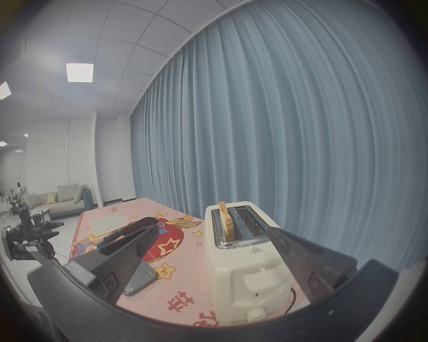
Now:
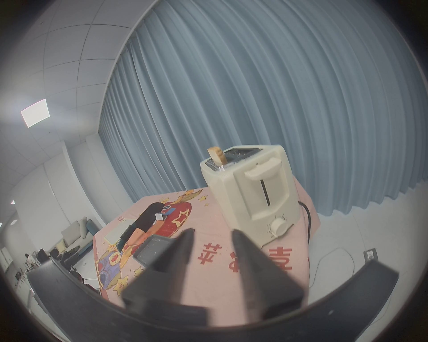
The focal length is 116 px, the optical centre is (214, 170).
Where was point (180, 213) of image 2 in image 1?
[170, 240]
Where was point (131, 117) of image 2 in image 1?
[163, 117]
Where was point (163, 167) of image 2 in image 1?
[174, 176]
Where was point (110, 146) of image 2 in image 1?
[135, 133]
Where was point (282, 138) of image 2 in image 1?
[301, 194]
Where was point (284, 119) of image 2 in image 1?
[309, 176]
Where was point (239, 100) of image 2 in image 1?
[271, 141]
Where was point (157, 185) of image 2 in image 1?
[162, 189]
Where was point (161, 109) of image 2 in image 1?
[193, 121]
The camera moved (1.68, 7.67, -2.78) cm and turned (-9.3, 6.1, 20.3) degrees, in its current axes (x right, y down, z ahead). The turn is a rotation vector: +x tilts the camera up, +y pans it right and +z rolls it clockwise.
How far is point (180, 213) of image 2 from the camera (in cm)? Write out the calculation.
Match in image 1: (170, 240)
Lens distortion: too large to triangulate
Estimated depth ~ 43.1 cm
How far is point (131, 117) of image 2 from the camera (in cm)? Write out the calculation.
Match in image 1: (163, 117)
Lens distortion: too large to triangulate
Estimated depth ~ 135.7 cm
